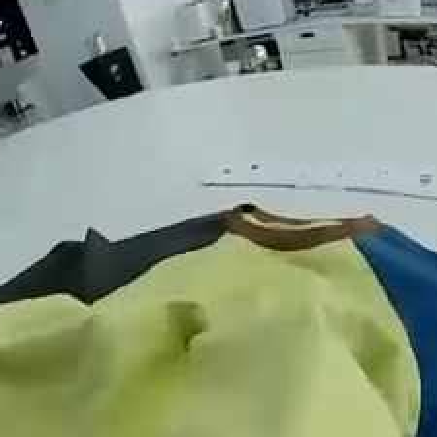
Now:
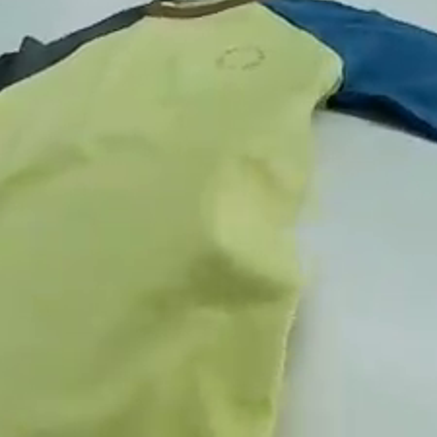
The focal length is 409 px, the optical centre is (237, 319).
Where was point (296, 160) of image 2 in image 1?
out of view
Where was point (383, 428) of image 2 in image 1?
out of view
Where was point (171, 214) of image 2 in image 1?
out of view
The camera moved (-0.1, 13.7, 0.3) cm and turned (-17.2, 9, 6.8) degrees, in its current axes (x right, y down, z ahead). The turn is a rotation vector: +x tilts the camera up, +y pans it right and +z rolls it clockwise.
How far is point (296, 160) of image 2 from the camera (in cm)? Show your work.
Match in image 1: out of view, so can't triangulate
Estimated depth ≈ 17.8 cm
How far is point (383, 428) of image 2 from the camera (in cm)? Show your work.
Match in image 1: out of view, so can't triangulate
Estimated depth ≈ 12.5 cm
